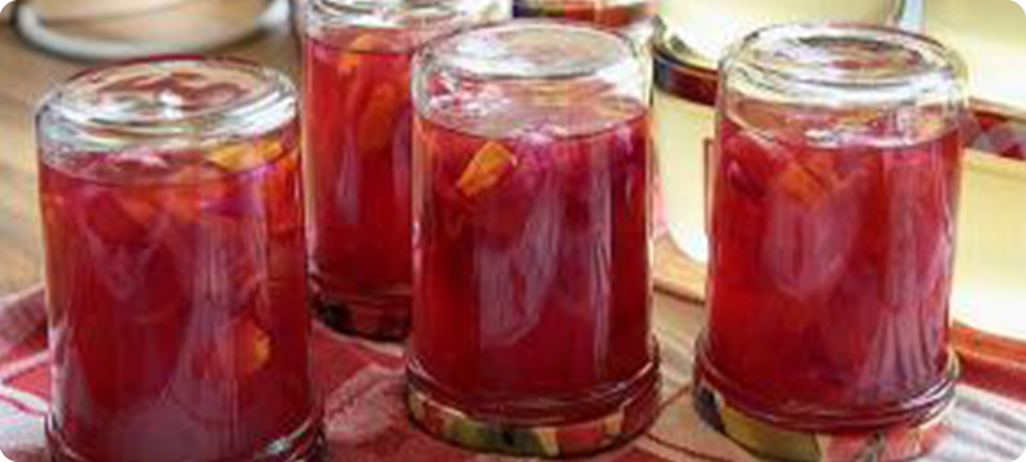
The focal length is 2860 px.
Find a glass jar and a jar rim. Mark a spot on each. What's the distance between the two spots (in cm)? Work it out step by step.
Glass jar: at (533, 241), depth ≈ 77.3 cm
Jar rim: at (174, 98), depth ≈ 76.3 cm
Offset across the image ≈ 10.3 cm
Depth offset = 77.3 − 76.3 = 1.0 cm
Distance = √(offset across the image² + depth offset²) = √(10.3² + 1.0²) = 10.3 cm
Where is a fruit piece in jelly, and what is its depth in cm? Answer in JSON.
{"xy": [246, 155], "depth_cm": 75.0}
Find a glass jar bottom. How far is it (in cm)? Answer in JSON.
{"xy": [535, 435], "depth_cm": 79.2}
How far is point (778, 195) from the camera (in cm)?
77.6
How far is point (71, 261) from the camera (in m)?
0.753
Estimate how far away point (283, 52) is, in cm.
115.7
